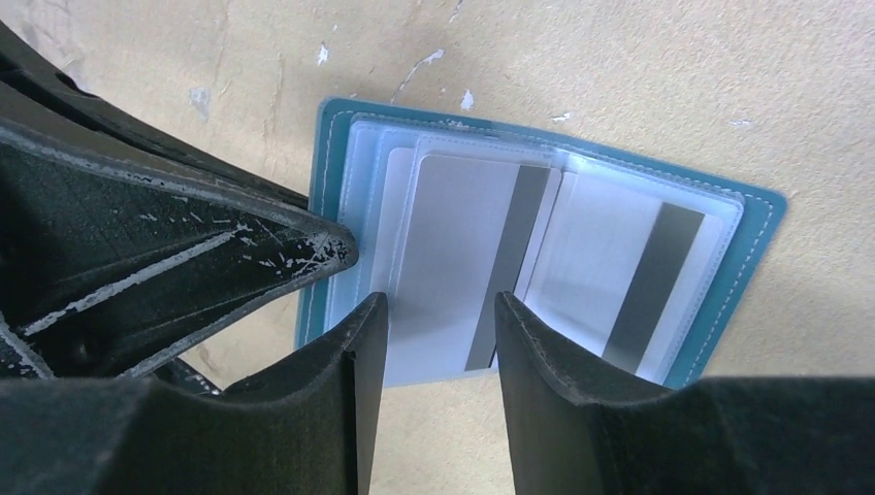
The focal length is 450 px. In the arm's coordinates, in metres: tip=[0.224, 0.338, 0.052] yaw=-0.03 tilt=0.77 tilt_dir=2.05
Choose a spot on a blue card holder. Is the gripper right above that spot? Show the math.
Blue card holder: pixel (603, 180)
Where the gripper would land: (446, 297)
Offset right in the image ≈ 0.046 m
Offset up in the image ≈ 0.038 m
Image right, in the arm's axes = (cos(yaw), sin(yaw)) = (cos(-0.03), sin(-0.03)) = (1.000, -0.030)
Image up, in the arm's axes = (-sin(yaw), cos(yaw)) = (0.030, 1.000)
Move = offset right · image right + offset up · image up = 0.046 · (1.000, -0.030) + 0.038 · (0.030, 1.000) = (0.047, 0.037) m
Goal = tip + move = (0.224, 0.338) + (0.047, 0.037) = (0.271, 0.375) m
Length of the move = √(0.047² + 0.037²) = 0.060 m
Lined up (within 0.02 m)? 0.060 ≥ 0.02, so no
